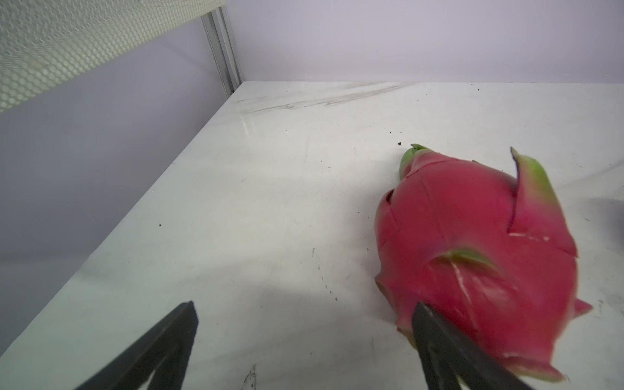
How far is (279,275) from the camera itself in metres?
0.172

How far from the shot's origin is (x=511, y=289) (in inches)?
2.91

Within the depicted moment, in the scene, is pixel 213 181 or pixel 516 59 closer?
pixel 213 181

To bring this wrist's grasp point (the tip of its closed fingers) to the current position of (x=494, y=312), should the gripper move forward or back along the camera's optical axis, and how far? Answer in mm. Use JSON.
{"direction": "back", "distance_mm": 20}

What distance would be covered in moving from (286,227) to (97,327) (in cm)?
15.5

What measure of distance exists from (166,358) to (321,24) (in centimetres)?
42.8

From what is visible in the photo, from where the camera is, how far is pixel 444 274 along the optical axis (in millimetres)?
83

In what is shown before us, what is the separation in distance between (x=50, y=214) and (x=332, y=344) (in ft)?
0.892

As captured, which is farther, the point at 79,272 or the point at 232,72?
the point at 232,72

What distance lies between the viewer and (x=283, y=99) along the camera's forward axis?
0.365 m

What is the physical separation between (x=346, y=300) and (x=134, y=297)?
166 mm

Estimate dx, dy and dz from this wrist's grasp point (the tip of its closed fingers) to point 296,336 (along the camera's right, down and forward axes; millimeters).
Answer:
(-8, 38, 51)

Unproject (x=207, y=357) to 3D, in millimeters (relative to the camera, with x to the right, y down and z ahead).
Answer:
(-66, 101, 142)

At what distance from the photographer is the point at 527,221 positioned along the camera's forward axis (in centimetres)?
8.6

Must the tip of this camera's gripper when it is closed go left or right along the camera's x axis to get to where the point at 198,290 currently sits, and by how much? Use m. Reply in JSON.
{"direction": "left", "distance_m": 0.086}

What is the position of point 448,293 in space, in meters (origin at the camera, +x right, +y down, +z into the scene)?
(0.052, 0.035, 0.081)

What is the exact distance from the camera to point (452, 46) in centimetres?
34.0

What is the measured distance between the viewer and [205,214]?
0.721 feet

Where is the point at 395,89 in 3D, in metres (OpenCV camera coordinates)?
(0.137, -0.152, 0.346)

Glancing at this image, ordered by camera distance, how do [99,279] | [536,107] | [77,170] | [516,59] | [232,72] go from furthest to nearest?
[232,72] > [516,59] > [536,107] > [77,170] > [99,279]

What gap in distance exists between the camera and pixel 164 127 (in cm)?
31.2

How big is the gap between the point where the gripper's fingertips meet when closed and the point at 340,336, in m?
0.064

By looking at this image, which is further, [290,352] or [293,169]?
[293,169]

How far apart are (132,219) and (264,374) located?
19.7cm

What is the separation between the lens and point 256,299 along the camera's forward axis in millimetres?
162

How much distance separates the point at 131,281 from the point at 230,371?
114mm

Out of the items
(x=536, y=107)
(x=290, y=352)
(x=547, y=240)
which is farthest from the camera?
(x=536, y=107)
